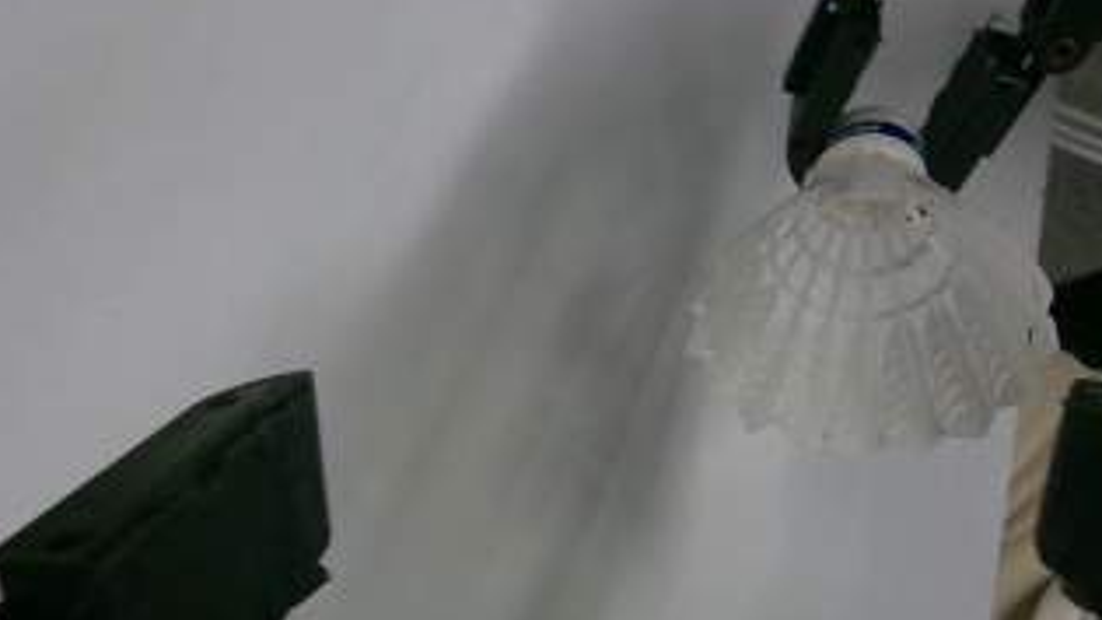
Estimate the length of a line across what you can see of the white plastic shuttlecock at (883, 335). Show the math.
Real span ≈ 6.3 cm
Edge pixels: (770, 211), (975, 437)
Span in pixels = √((975 − 770)² + (437 − 211)²) = 305 px
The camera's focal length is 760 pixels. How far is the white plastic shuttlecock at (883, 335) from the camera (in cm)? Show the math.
Depth = focal length × real span / span in pixels = 760 × 6.3 / 305 = 15.7 cm
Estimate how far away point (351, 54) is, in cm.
29.6
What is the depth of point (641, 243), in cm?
27.8
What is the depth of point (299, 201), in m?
0.266
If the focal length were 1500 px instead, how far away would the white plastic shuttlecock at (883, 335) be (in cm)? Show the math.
Depth = focal length × real span / span in pixels = 1500 × 6.3 / 305 = 31.0 cm
